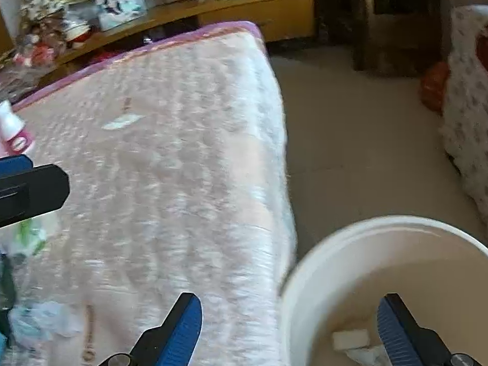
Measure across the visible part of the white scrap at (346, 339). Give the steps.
Physical span ≈ 5.7 cm
Edge pixels: (332, 342), (370, 336)
Apparent span = sqrt((370 - 332)^2 + (342 - 336)^2) = 38 px
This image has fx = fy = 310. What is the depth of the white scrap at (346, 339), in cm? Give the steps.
Depth = focal length * physical span / apparent span = 310 * 5.7 / 38 = 46.5 cm
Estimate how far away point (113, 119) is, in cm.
41.5
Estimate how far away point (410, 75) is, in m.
1.253
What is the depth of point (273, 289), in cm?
22.7
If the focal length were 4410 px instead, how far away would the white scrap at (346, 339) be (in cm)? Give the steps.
Depth = focal length * physical span / apparent span = 4410 * 5.7 / 38 = 661.5 cm
